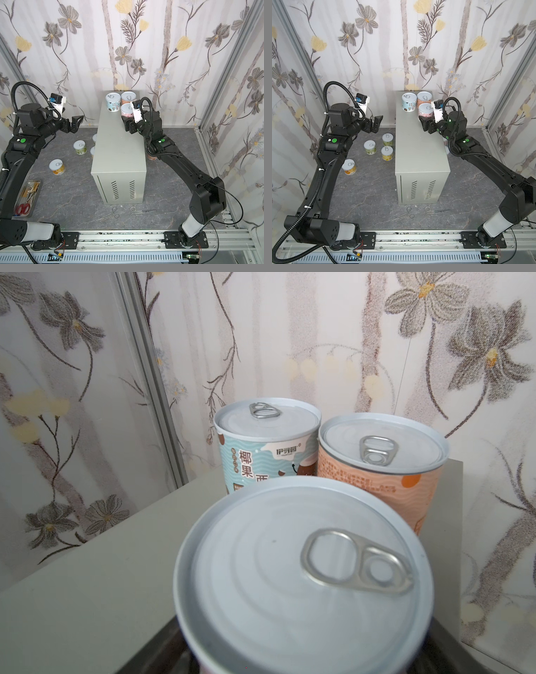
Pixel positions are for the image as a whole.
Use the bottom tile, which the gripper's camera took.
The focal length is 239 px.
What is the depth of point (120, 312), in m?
0.538
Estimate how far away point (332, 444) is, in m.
0.139
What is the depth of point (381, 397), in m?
0.374
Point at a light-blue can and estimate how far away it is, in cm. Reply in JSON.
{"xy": [265, 455], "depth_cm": 14.5}
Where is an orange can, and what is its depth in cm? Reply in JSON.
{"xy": [382, 476], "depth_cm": 11.8}
